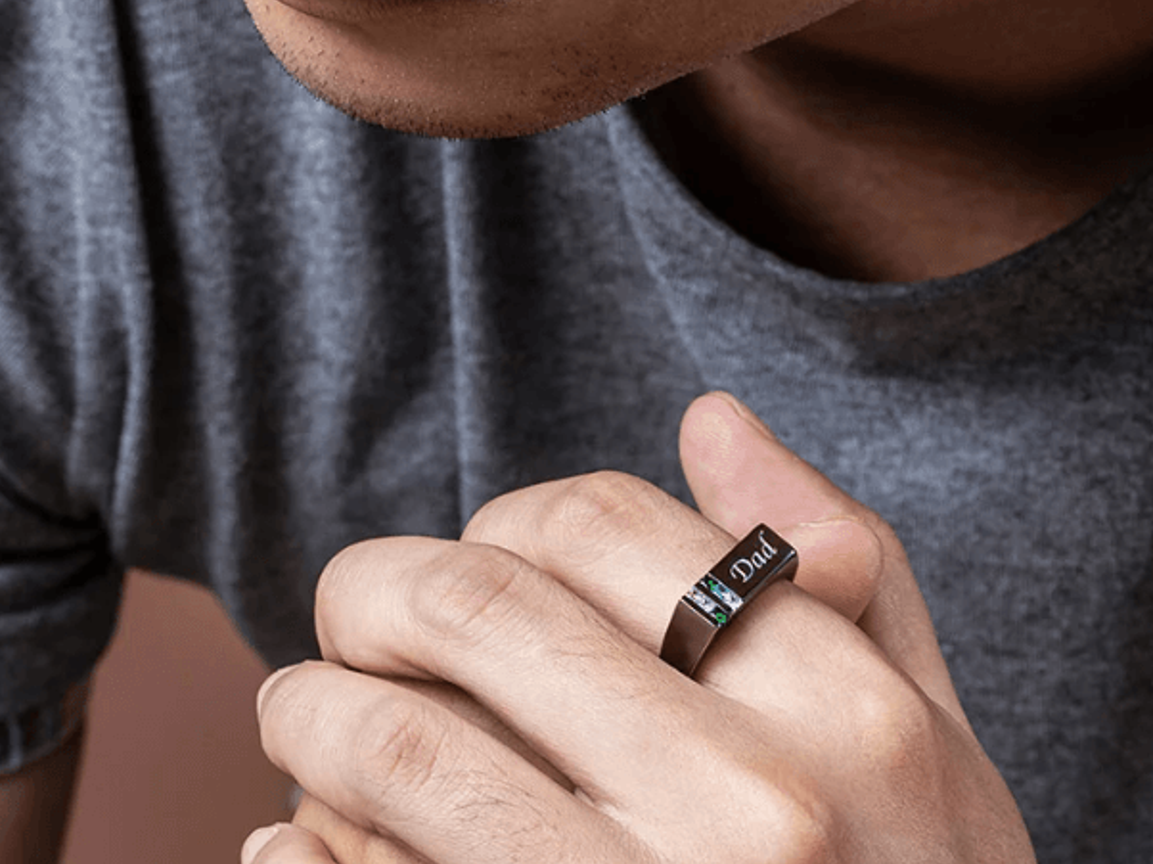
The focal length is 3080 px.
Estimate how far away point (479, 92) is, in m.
0.351
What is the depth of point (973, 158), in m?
0.420
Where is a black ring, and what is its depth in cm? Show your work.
Position in the image: (724, 596)
Edges: (663, 661), (782, 537)
Size in the image = sqrt((782 - 663)**2 + (661 - 537)**2) = 172 px
Actual size ~ 2.0 cm
Depth = focal length * actual size / size in the image = 3080 * 2.0 / 172 = 35.8 cm
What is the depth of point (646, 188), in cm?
41.6
